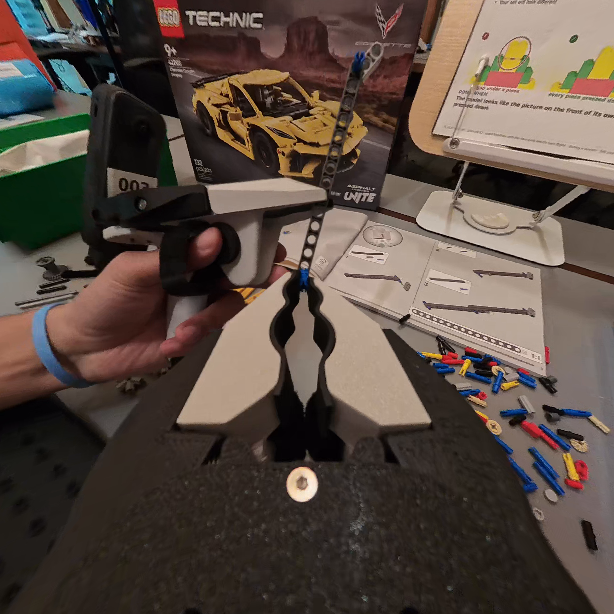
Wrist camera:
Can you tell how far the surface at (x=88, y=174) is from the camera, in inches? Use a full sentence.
The surface at (x=88, y=174) has a depth from the camera of 7.3in.
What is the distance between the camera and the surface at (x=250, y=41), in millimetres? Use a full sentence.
The surface at (x=250, y=41) lies at roughly 365mm from the camera.
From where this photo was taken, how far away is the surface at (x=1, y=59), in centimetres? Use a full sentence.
The camera is separated from the surface at (x=1, y=59) by 84.4cm.
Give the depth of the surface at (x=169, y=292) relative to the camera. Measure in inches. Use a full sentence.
From the viewpoint of this photo, the surface at (x=169, y=292) is 5.9in away.
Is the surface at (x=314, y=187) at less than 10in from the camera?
Yes
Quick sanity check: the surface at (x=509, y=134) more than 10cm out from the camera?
Yes
